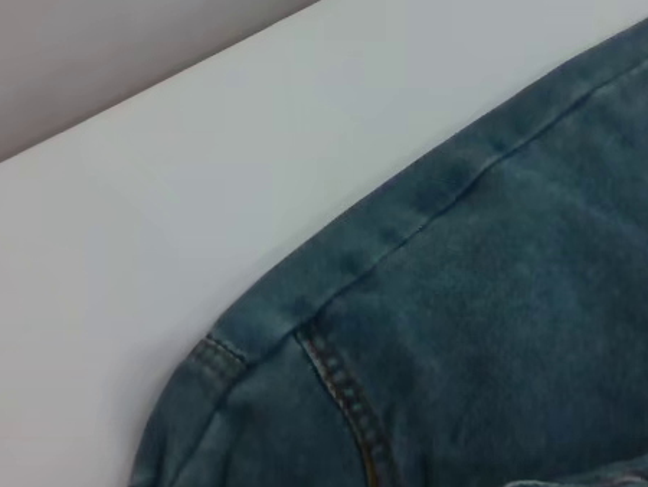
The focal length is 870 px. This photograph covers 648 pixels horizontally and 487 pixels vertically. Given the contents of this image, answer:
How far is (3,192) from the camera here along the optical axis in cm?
36.6

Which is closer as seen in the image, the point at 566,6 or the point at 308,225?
the point at 308,225

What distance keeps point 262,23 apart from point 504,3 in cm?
12.0

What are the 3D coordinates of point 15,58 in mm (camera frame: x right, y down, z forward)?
(-133, -80, 370)

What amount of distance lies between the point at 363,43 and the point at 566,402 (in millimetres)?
188

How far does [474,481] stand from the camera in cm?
29.7

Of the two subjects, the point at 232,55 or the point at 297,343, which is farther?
the point at 232,55

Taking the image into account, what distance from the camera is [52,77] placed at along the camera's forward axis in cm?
39.1

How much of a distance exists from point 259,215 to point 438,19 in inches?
5.36

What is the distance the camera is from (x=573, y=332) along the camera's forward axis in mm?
318

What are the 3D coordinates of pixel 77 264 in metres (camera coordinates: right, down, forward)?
(-0.099, 0.008, 0.347)

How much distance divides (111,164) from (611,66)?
0.715 ft

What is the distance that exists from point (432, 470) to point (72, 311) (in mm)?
146

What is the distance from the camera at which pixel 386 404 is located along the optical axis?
0.306 meters

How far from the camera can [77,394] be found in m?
0.319

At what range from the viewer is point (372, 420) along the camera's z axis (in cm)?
30.3

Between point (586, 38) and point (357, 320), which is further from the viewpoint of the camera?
point (586, 38)

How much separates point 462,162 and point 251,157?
0.088 meters

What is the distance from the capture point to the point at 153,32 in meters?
0.408

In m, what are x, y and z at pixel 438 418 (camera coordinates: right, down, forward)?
(0.038, 0.059, 0.304)

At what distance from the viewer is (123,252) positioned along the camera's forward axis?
349 mm
